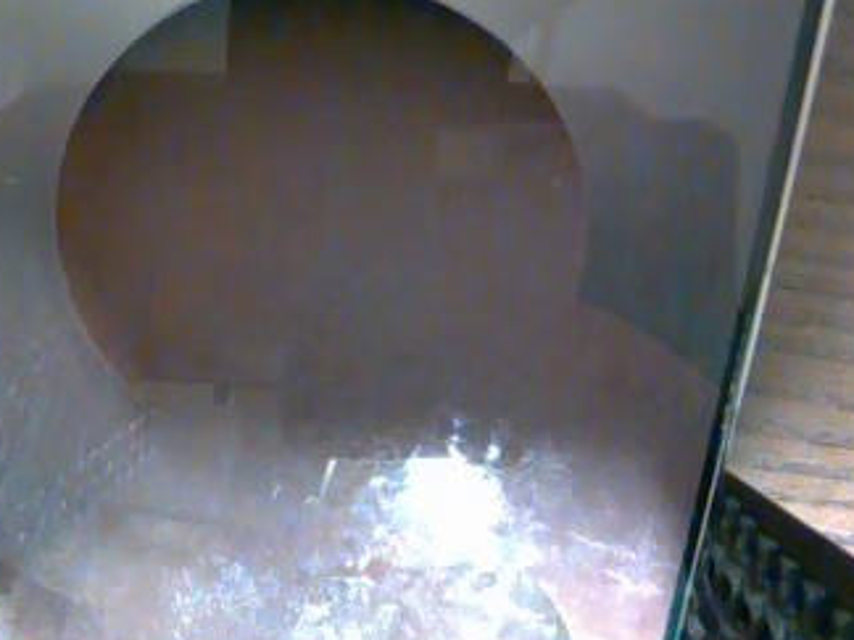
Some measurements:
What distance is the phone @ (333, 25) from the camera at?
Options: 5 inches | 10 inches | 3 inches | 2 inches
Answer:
3 inches
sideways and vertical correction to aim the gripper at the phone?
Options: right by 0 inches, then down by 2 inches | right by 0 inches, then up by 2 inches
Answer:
right by 0 inches, then up by 2 inches
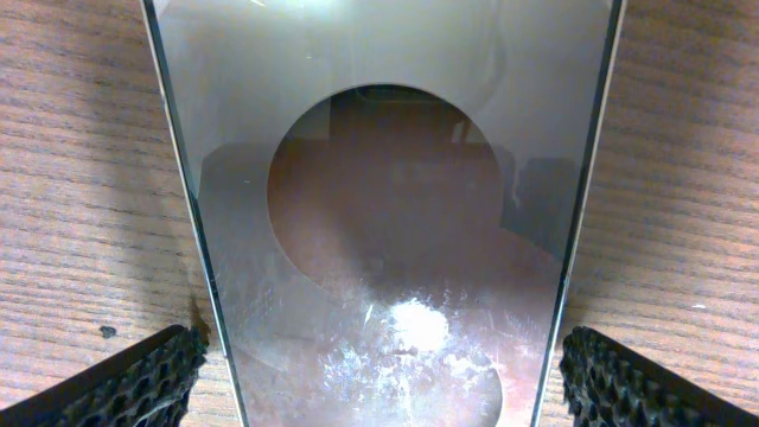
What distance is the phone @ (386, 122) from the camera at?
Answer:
3 inches
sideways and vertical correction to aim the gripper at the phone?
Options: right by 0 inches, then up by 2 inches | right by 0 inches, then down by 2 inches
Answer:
right by 0 inches, then up by 2 inches
